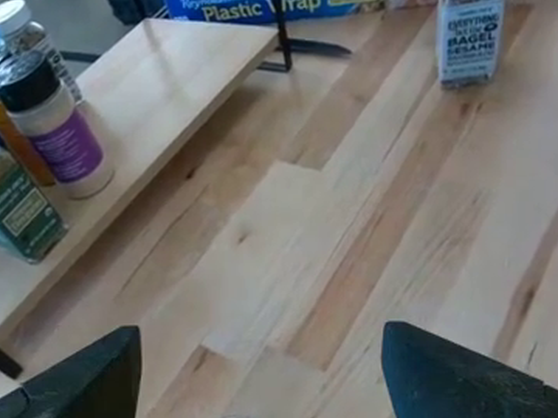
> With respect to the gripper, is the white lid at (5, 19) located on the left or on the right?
left
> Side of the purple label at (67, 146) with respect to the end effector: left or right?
left
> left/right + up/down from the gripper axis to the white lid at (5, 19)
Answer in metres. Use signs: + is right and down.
(-0.190, -0.106)
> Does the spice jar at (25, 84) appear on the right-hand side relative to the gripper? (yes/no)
No.
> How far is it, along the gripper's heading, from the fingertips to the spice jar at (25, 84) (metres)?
0.267
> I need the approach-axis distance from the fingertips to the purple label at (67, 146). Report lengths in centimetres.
29.0
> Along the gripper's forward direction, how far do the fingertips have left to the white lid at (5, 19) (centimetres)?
38.3
